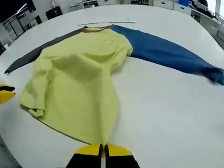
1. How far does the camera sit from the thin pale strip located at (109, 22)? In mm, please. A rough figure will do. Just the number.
426
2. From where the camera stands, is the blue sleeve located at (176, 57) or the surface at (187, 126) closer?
surface at (187, 126)
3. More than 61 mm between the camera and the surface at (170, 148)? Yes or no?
Yes
